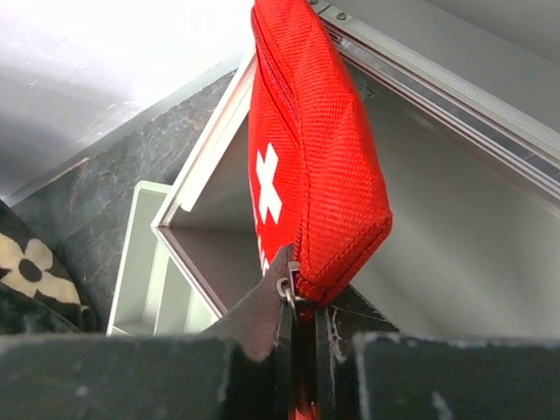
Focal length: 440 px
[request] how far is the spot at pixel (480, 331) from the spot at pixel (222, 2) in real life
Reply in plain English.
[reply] Straight-line distance, the spot at pixel (222, 2) to the spot at pixel (480, 331): 332 millimetres.
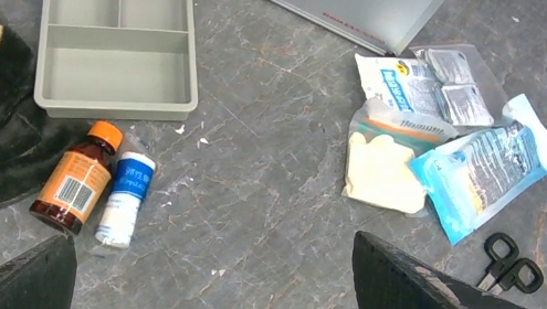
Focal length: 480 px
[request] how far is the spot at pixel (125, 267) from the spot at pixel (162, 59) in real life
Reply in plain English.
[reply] Straight-line distance, the spot at pixel (162, 59) to the spot at pixel (125, 267): 215 millimetres.
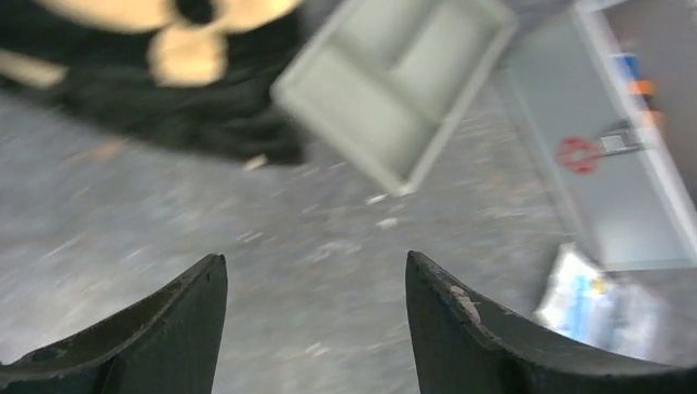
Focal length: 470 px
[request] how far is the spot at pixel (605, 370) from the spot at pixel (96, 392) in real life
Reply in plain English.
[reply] Straight-line distance, the spot at pixel (96, 392) to the spot at pixel (605, 370): 67 millimetres.
